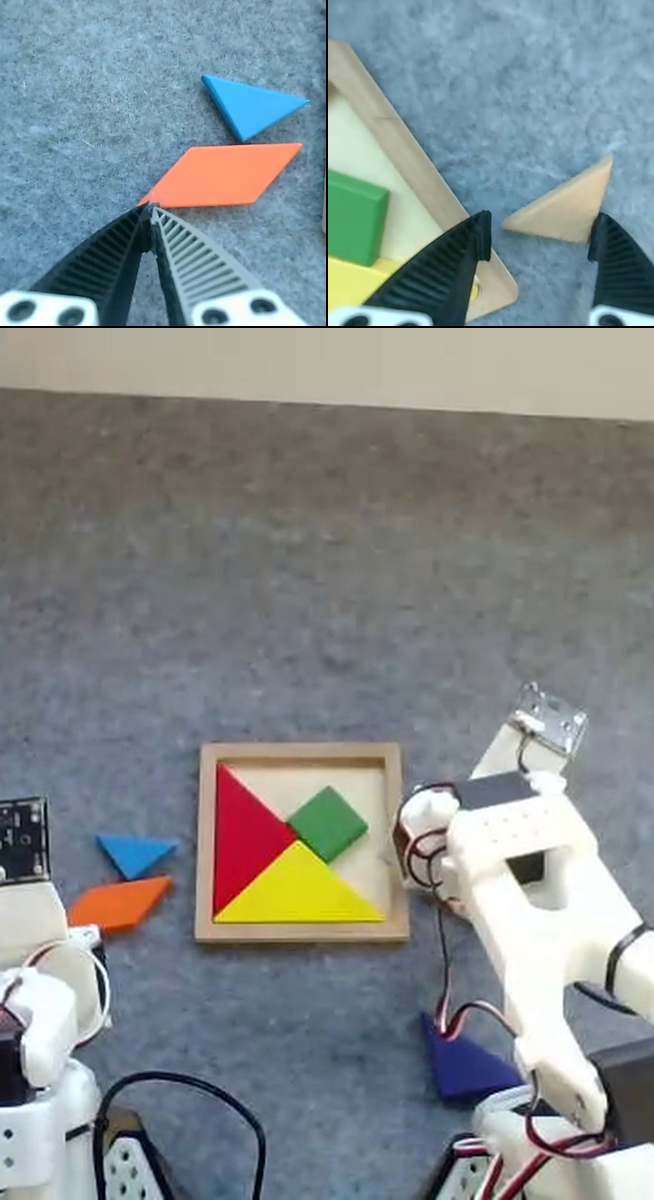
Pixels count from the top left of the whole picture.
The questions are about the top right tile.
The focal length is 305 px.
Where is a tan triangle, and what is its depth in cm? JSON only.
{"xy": [565, 204], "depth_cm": 11.2}
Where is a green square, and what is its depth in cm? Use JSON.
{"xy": [338, 214], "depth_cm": 12.4}
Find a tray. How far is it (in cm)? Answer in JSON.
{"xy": [380, 122], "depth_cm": 11.1}
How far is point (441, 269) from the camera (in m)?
0.090
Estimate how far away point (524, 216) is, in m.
0.117
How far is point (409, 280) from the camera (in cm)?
8.5
